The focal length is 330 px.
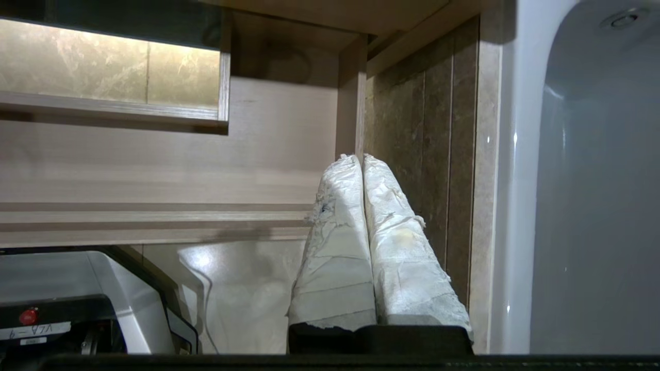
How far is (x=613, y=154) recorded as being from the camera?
0.93m

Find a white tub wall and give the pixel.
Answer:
[592,205]

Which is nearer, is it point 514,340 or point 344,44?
point 514,340

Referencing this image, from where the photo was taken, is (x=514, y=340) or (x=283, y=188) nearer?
(x=514, y=340)

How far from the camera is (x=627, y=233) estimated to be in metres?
0.88

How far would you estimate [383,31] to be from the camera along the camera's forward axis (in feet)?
2.01

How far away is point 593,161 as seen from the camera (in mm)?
963

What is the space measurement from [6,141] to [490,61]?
83.4 cm

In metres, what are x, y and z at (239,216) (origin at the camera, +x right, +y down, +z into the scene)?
(-0.171, 0.054, 0.608)

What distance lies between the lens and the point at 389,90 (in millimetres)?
789

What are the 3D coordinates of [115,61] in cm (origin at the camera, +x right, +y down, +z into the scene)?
(-55.9, -32.4, 84.8)

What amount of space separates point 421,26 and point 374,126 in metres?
0.32

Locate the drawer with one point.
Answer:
(154, 170)

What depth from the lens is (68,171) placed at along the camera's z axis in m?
0.61

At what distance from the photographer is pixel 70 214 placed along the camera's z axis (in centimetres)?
51.9

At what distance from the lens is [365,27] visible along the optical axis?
1.954ft

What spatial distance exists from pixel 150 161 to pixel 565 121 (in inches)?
45.16

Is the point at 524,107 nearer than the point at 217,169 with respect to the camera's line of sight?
Yes

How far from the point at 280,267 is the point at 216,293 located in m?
0.20
